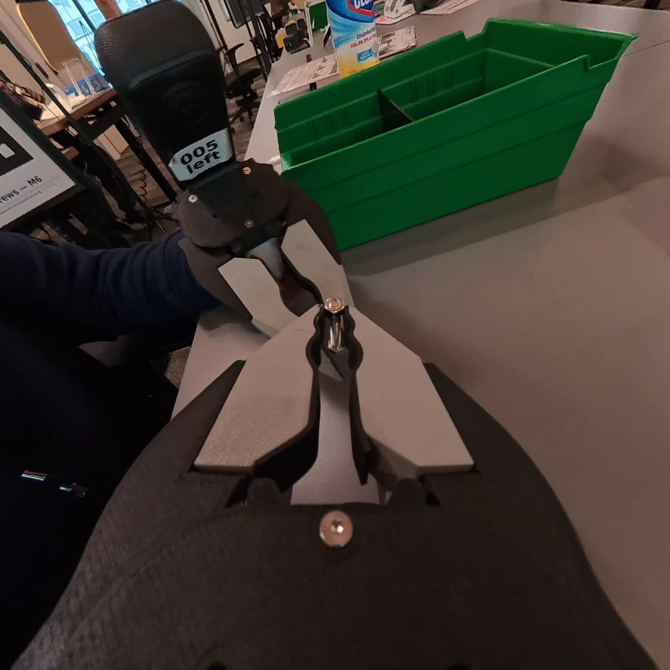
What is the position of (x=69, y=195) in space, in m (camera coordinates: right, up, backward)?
(-0.609, 0.319, -0.644)

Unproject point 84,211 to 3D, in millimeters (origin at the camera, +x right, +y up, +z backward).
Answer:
(-1487, 733, -1671)

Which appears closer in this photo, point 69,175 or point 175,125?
point 175,125

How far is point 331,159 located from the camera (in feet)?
0.742

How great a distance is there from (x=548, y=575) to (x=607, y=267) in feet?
0.850

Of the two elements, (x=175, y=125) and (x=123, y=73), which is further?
(x=175, y=125)

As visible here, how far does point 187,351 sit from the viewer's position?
143.6 cm

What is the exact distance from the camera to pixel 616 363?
17.6cm

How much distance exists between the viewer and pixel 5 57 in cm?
299.8

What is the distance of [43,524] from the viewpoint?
0.231 m

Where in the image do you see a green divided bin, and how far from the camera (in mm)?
[453, 145], 238 mm

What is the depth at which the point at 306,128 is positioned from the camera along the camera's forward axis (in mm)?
378

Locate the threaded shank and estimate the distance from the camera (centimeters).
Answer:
(335, 332), 13.9 centimeters

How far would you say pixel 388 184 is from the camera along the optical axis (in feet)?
0.840

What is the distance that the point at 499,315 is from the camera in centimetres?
21.8

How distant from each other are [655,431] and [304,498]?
0.201 m

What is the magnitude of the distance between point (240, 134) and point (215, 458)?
14.471 feet

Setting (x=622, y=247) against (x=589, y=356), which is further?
(x=622, y=247)

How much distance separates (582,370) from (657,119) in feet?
1.117

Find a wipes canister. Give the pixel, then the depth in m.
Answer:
(353, 32), 0.511 m
